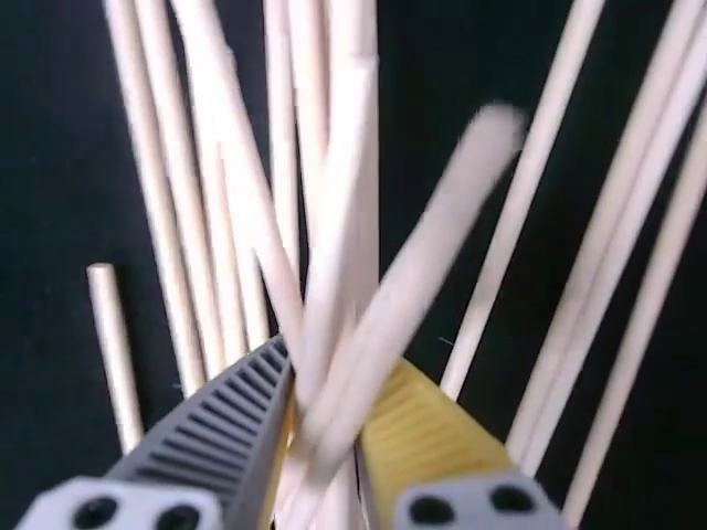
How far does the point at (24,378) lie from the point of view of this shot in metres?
0.144 metres from the camera.
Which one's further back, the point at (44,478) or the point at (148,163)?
The point at (44,478), I'd say.
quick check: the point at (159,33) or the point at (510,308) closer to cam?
The closer one is the point at (159,33).
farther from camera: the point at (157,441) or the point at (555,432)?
the point at (555,432)
